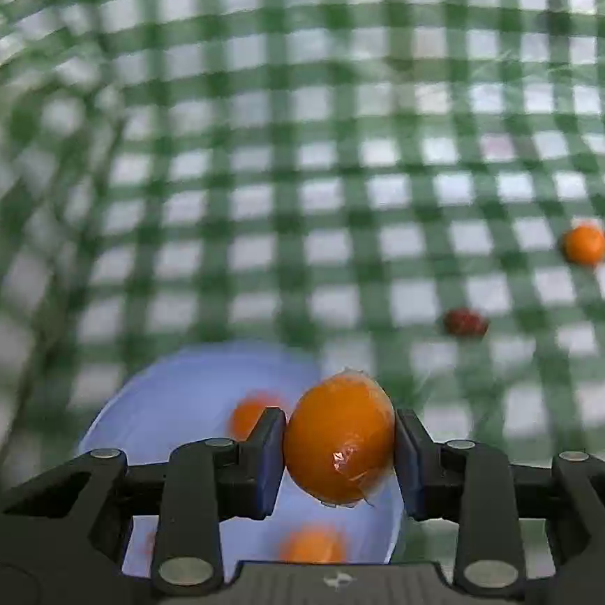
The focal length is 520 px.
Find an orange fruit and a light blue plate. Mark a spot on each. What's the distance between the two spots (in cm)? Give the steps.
Orange fruit: pixel (340, 431), depth ≈ 13.1 cm
Light blue plate: pixel (184, 396), depth ≈ 32.7 cm
Offset across the image ≈ 10.8 cm
Depth offset = 32.7 − 13.1 = 19.6 cm
Straight-line distance = √(offset across the image² + depth offset²) = √(10.8² + 19.6²) = 22.4 cm
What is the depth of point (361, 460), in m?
0.128
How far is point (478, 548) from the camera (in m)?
0.065
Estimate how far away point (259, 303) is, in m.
0.388
